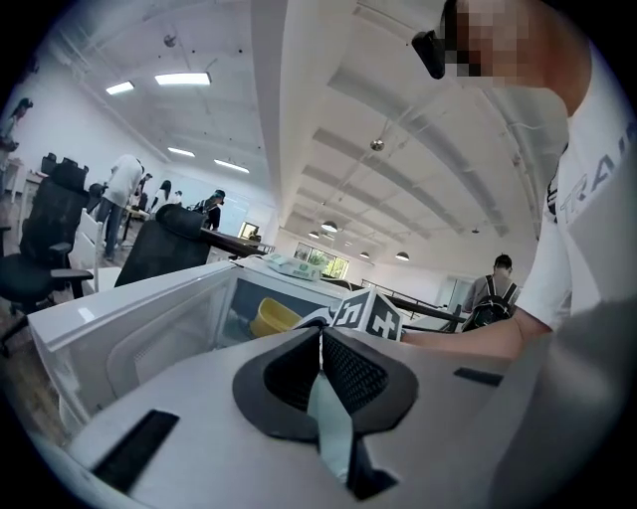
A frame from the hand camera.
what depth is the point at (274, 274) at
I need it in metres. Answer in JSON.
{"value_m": 0.386}
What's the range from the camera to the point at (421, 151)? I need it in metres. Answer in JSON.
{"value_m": 2.298}
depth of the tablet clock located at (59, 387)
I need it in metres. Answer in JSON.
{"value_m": null}
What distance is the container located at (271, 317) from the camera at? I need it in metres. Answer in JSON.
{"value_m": 0.341}
